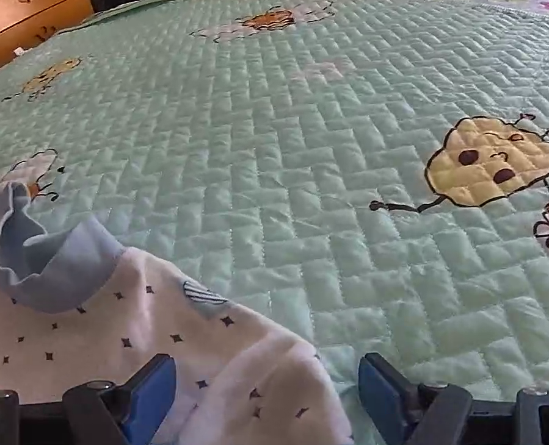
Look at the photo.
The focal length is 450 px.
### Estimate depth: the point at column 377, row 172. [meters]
roughly 0.249 meters

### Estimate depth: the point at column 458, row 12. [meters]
roughly 0.488 meters

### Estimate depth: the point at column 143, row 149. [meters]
roughly 0.327 meters

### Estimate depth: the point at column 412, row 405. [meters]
roughly 0.094 meters

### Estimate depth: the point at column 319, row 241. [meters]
roughly 0.214 meters

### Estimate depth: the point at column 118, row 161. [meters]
roughly 0.321 meters

